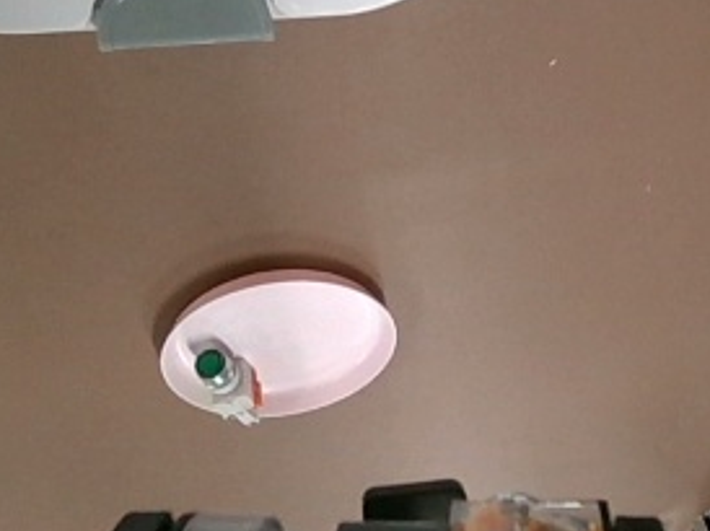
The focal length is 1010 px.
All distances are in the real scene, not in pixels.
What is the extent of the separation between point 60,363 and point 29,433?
104 mm

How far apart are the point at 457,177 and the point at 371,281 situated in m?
0.123

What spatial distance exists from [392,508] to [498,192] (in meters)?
0.524

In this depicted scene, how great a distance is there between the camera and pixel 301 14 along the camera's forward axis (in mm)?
384

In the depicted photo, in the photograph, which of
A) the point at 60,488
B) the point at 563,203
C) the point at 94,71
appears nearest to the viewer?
the point at 94,71

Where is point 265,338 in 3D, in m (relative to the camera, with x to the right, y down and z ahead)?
(-0.069, 0.056, 0.808)

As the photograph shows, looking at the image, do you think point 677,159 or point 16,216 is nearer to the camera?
point 16,216

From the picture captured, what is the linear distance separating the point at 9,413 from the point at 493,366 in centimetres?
41.1

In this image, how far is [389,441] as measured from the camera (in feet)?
3.262

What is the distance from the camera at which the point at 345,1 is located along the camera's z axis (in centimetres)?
38.2

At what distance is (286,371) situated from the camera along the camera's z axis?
0.853 metres

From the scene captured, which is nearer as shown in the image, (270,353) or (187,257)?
(187,257)

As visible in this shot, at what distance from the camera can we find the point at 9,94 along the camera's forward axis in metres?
0.588

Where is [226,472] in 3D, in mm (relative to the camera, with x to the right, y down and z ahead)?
(-120, 197, 987)

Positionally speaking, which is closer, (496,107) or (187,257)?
(496,107)

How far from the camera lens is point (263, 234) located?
72.0 centimetres

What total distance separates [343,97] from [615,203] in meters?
0.251

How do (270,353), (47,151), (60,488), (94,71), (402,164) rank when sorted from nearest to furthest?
(94,71) → (47,151) → (402,164) → (270,353) → (60,488)

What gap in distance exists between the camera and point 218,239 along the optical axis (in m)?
0.717

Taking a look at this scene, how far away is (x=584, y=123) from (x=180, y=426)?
0.449 metres

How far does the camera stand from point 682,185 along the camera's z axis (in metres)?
0.755

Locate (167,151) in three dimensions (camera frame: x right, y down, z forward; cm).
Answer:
(-11.7, -7.2, 64.3)

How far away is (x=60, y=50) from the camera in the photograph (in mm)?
569
